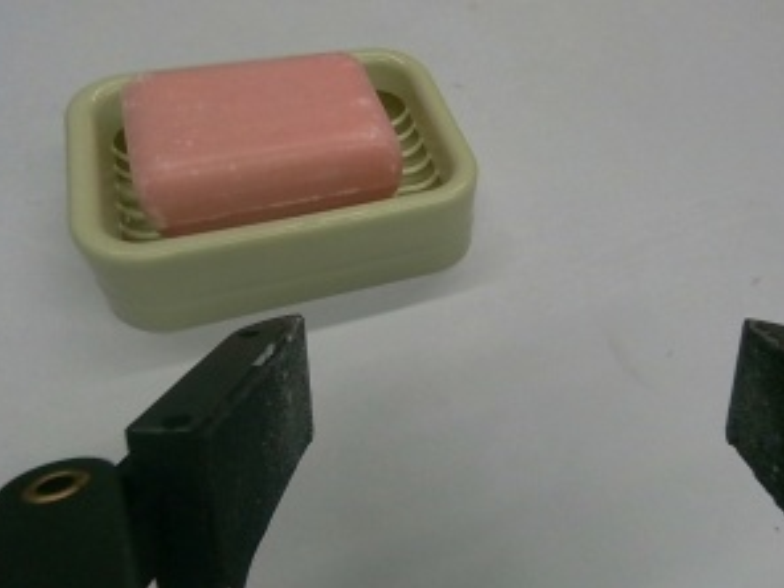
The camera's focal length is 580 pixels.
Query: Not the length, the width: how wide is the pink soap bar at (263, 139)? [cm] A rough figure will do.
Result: Somewhere near 7 centimetres.
